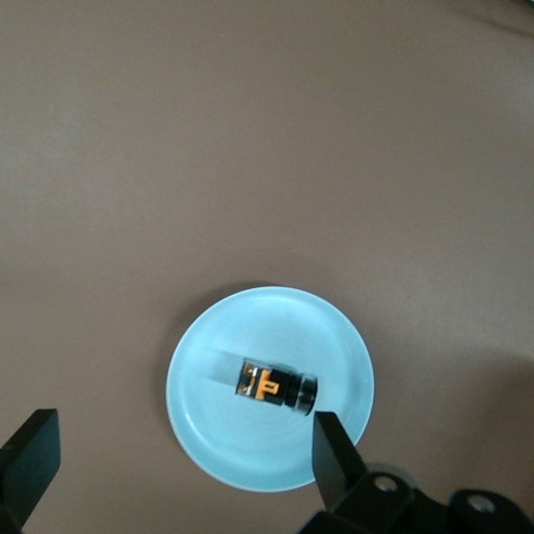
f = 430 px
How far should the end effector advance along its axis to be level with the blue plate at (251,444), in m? 0.228
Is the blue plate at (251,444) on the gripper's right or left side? right
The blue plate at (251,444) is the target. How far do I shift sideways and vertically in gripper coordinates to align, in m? 0.047 to the right; 0.119 down
